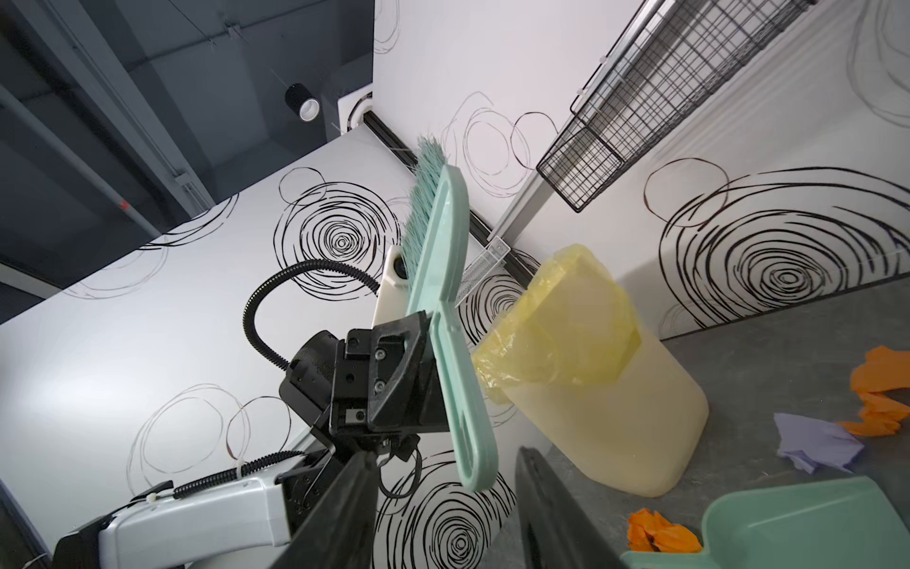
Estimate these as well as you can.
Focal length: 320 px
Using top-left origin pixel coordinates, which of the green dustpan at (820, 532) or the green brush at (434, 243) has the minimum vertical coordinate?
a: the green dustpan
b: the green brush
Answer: b: the green brush
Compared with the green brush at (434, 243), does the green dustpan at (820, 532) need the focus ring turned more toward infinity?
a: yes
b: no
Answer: a: yes
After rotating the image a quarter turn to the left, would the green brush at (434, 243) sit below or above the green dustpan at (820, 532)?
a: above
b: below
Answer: b: below
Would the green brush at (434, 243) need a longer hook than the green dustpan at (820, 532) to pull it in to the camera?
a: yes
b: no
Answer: b: no
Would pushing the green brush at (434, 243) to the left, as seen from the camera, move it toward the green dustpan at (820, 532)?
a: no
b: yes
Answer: a: no
